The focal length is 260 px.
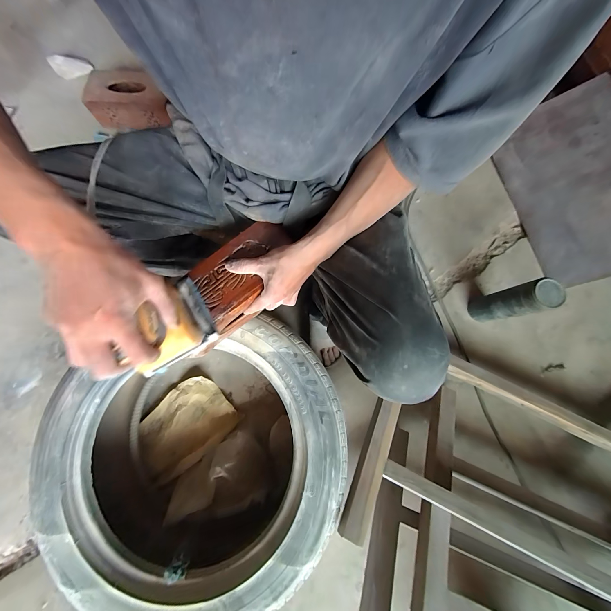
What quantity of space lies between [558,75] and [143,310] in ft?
1.330

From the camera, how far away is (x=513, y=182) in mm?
770

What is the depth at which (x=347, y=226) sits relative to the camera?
33.5 centimetres

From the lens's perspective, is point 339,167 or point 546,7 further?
point 339,167

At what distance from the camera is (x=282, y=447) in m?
0.635

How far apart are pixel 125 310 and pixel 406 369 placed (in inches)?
10.98

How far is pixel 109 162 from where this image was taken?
37.0 centimetres

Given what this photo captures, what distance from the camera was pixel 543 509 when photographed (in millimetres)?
566

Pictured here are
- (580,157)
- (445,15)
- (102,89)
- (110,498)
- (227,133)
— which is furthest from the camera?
(102,89)

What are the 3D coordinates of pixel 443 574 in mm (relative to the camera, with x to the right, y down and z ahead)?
(250, 487, 467)

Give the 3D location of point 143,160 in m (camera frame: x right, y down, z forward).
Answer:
(-0.243, -0.218, 0.387)

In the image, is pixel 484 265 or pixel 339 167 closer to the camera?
pixel 339 167

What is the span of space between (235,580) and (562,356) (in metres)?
0.953

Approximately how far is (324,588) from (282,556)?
32.2cm

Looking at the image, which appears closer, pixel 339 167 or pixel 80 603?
pixel 339 167

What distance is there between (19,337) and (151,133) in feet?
2.471

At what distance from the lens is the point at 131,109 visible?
0.804 metres

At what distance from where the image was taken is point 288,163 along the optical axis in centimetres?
31.0

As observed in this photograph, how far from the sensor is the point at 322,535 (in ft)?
1.486

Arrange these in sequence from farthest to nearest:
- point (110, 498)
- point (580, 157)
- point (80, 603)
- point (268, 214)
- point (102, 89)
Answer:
point (102, 89) → point (580, 157) → point (110, 498) → point (80, 603) → point (268, 214)

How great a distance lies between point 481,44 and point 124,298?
35.6 centimetres

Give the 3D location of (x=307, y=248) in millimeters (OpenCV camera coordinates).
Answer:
(3, -78, 350)

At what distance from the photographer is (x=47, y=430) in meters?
0.485
